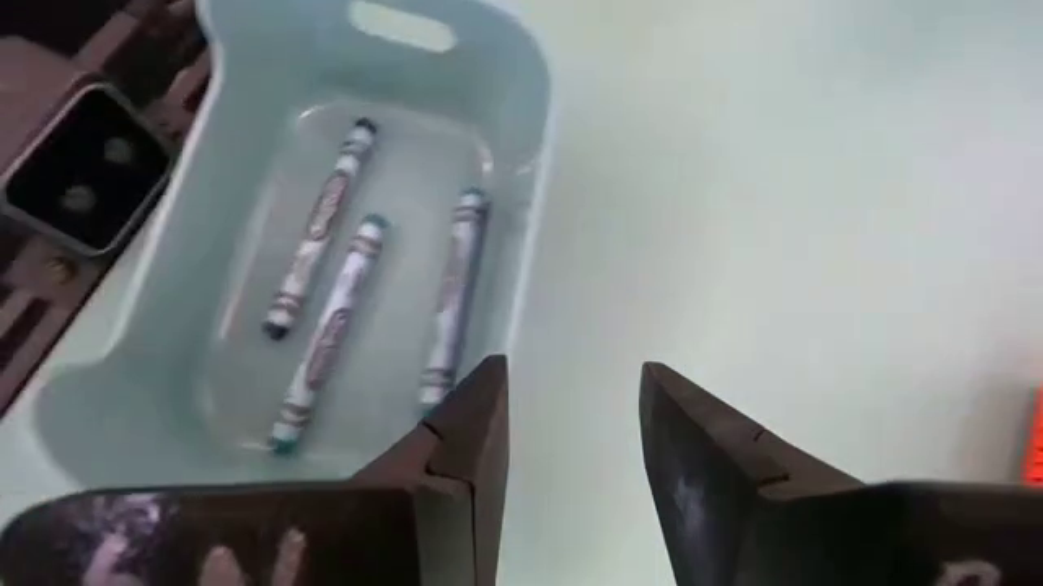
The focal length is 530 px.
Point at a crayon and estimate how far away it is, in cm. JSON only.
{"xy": [295, 287], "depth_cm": 19.0}
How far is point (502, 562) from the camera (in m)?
0.190
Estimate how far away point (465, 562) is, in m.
0.064
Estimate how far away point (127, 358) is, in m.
0.153
